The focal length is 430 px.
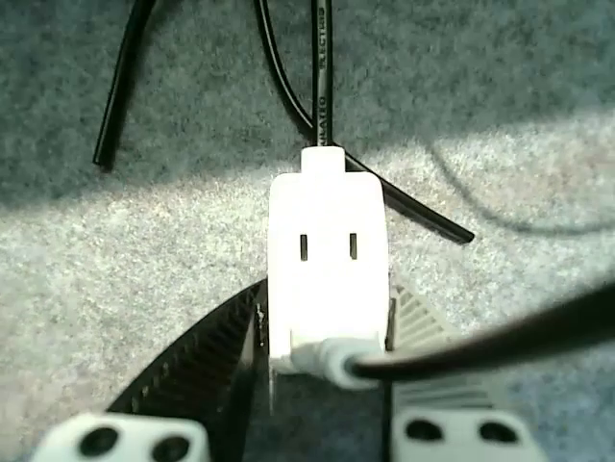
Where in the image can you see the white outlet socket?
(327, 260)

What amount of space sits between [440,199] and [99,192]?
0.089 meters

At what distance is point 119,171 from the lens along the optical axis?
11.2 cm

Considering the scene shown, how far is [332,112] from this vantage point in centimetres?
11.6

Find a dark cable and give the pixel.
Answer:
(499, 337)

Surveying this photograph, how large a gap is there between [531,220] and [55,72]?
13.2 centimetres

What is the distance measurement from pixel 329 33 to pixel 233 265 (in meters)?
0.064

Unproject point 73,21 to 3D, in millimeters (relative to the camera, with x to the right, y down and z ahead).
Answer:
(-60, -54, 112)

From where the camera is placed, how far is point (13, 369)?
4.30 inches

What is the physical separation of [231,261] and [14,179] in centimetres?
5.8

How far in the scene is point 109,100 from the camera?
11.1cm

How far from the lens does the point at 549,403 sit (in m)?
0.118

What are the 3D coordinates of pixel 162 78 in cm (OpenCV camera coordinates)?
(-3.8, -4.0, 11.3)

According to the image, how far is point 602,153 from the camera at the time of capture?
0.395ft

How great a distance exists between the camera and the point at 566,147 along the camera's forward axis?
0.393 ft

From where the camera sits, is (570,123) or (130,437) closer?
(130,437)

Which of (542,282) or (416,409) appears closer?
(416,409)

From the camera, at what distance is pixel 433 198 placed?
0.384 ft
